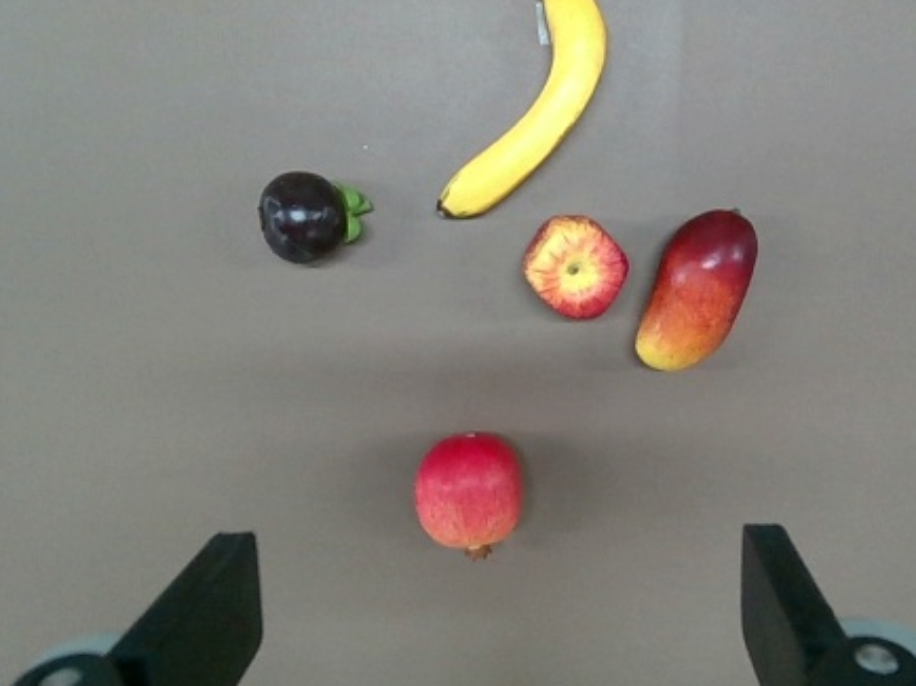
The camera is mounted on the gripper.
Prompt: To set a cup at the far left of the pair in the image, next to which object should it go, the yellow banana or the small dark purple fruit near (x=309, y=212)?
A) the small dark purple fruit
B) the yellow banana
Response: A) the small dark purple fruit

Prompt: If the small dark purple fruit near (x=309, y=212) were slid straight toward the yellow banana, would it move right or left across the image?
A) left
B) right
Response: B) right

